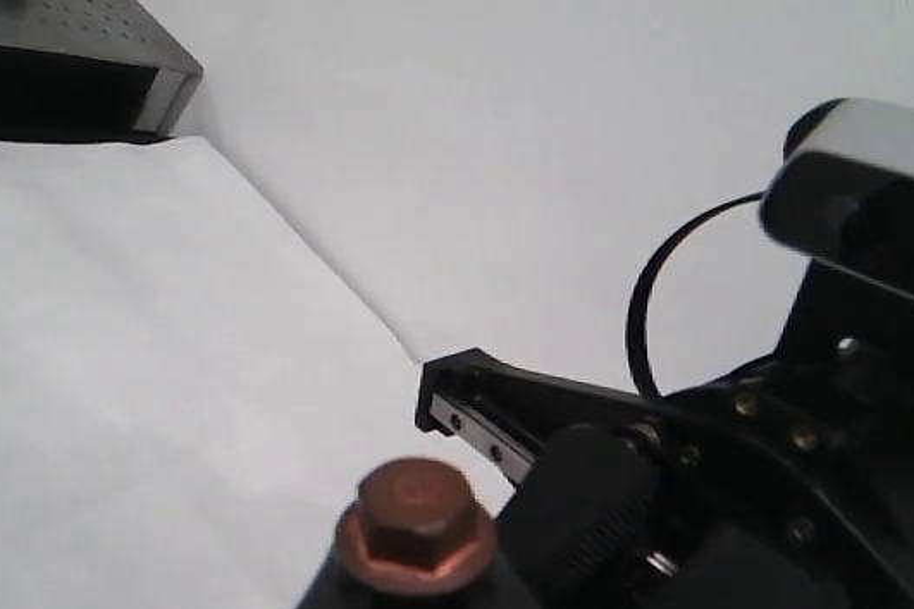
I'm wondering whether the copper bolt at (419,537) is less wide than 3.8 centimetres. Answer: yep
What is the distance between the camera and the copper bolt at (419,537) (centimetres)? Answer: about 9.4 centimetres
